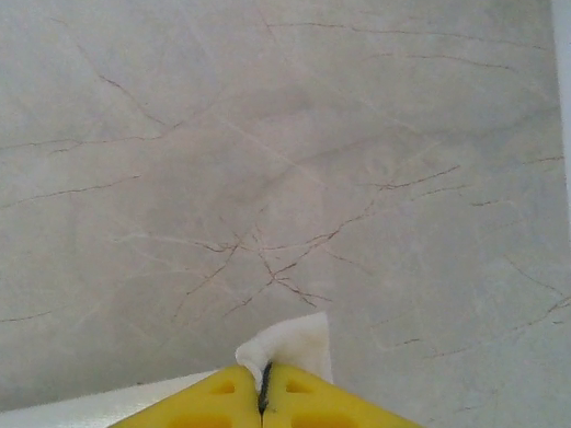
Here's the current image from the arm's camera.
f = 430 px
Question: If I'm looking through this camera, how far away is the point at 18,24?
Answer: ~0.101 m

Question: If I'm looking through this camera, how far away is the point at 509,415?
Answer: ~0.129 m

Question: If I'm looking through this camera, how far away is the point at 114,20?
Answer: ~0.105 m

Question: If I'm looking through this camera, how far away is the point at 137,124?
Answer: ~0.107 m

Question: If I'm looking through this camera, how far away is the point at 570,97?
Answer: ~0.125 m

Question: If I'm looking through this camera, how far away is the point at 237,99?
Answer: ~0.111 m

